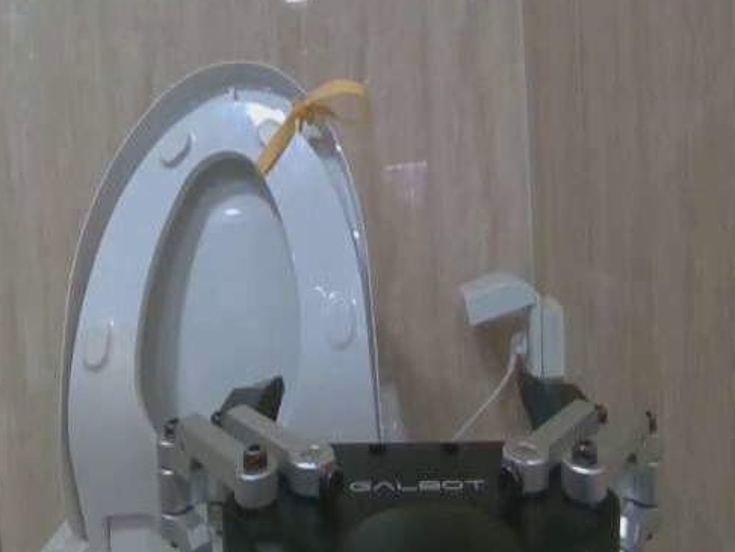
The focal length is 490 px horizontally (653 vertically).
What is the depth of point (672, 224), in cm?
50.2
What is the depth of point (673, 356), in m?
0.509
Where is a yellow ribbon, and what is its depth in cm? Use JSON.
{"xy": [310, 108], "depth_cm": 65.4}
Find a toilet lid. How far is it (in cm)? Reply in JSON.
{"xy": [220, 279], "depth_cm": 67.1}
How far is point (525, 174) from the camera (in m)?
0.976
